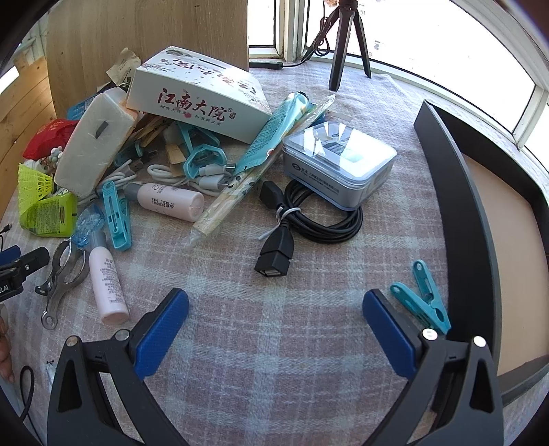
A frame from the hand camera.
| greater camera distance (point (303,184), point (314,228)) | point (303,184) |
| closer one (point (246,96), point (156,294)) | point (156,294) |
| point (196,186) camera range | 6 inches |
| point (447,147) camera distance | 6 inches |
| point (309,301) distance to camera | 5 inches |
